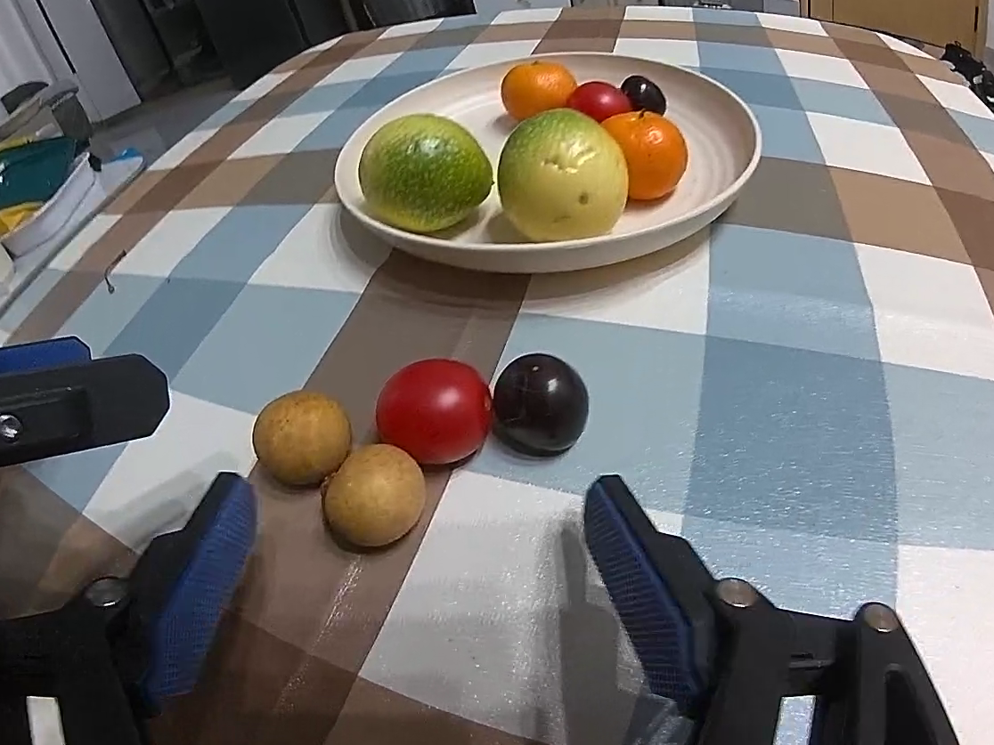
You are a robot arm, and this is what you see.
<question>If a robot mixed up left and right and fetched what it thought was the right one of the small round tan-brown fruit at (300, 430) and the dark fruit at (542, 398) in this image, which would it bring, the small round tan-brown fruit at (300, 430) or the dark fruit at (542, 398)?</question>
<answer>the small round tan-brown fruit</answer>
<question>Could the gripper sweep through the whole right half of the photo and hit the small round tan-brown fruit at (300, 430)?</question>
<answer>no</answer>
